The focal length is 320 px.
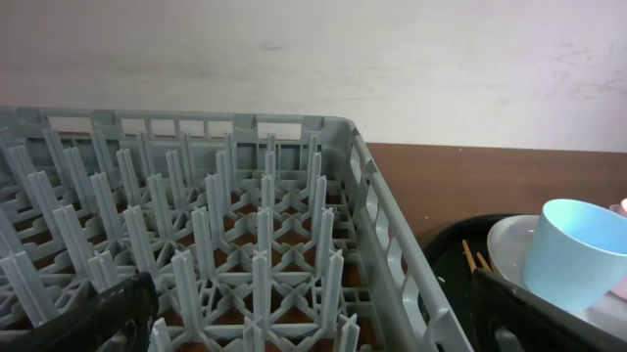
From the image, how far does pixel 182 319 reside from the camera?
0.238 meters

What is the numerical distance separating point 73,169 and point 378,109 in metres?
0.483

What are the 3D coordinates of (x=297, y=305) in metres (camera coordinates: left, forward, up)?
(0.015, 0.279, -0.114)

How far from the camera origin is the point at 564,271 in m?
0.270

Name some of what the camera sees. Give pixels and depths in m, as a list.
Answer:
- blue cup [574, 255]: 0.259 m

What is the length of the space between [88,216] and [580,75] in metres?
0.822

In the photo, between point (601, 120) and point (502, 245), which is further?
point (601, 120)

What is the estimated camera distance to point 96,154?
41.7 centimetres

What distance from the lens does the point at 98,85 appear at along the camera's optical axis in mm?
568

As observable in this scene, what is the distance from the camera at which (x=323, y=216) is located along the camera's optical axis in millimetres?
265

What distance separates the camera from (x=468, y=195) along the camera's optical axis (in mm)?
483

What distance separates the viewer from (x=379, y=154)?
0.588 m

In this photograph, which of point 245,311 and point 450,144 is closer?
point 245,311

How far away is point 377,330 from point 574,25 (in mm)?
619

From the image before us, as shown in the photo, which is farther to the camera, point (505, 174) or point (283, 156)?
point (505, 174)

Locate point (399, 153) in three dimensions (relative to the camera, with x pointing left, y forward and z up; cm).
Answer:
(-15.9, 59.8, 4.4)

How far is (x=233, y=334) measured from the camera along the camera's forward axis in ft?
0.830

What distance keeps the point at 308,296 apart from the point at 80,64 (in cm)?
56.8
